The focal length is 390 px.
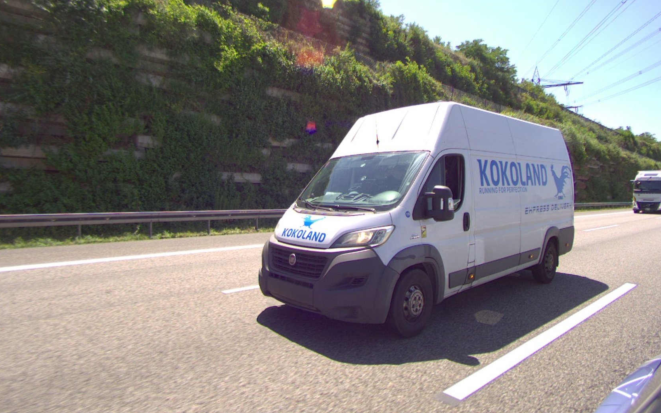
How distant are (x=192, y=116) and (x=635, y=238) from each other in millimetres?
17143

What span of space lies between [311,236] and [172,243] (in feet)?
22.3

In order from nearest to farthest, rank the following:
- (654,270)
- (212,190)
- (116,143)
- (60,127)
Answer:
(654,270) → (60,127) → (116,143) → (212,190)

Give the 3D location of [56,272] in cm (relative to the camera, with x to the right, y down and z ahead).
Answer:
(-486, 112, 676)

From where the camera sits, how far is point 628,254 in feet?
34.2

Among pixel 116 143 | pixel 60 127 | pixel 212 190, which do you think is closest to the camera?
pixel 60 127

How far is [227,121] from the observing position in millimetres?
17497

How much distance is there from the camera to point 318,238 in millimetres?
4937

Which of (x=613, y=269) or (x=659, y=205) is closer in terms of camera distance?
(x=613, y=269)

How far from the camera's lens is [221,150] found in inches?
665

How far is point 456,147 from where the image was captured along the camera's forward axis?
16.0ft

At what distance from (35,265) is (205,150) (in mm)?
9449

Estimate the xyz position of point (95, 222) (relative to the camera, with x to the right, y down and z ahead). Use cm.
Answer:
(-668, 44, 1089)

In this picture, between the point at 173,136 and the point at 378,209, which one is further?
the point at 173,136

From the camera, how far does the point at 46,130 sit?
12.7 metres

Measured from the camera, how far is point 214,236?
1235 cm

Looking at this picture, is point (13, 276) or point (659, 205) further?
point (659, 205)

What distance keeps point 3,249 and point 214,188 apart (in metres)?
8.15

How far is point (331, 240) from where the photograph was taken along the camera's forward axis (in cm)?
483

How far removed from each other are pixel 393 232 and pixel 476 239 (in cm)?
127

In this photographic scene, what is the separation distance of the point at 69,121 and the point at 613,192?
6973 centimetres

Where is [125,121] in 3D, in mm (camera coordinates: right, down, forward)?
(-7836, -3115, 14576)

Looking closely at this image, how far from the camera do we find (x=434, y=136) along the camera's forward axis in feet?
16.9
